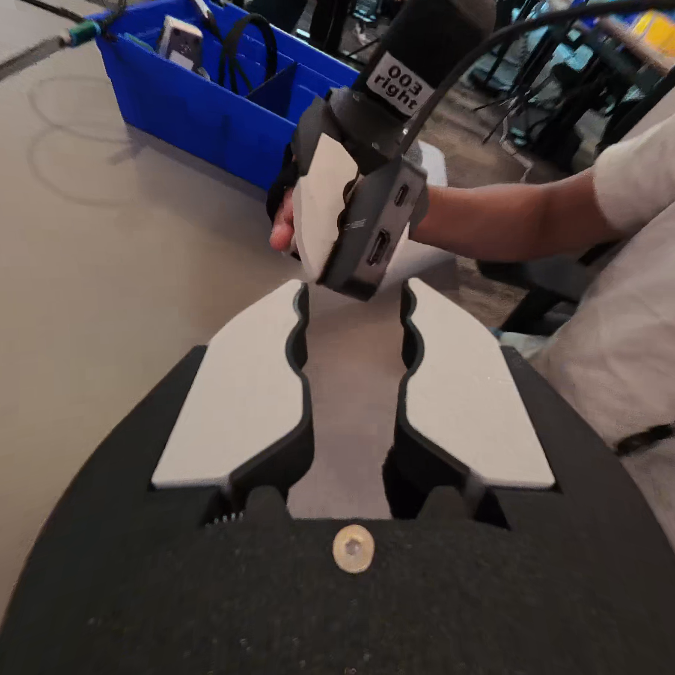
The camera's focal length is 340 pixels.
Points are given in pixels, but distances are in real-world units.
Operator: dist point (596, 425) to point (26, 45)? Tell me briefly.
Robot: Roughly 31.3 in in a straight line.
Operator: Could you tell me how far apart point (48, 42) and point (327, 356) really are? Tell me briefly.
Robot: Roughly 22.1 in in a straight line.
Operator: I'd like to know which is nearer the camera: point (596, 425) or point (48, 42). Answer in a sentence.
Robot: Point (596, 425) is the nearer one.
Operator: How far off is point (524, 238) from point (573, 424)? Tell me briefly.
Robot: Around 15.9 in, point to point.
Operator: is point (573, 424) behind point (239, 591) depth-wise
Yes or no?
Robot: Yes.
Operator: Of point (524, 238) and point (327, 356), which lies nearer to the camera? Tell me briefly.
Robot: Point (327, 356).
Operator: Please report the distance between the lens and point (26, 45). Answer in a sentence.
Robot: It's 17.0 in away.
